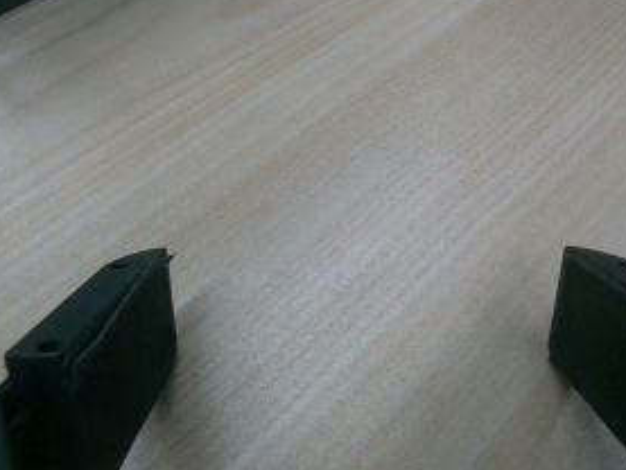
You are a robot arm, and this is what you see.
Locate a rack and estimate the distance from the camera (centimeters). I don't see the rack anywhere in the frame.
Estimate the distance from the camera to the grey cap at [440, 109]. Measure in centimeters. The camera can't see the grey cap from here.
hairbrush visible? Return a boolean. False
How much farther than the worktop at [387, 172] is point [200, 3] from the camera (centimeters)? 3 cm.
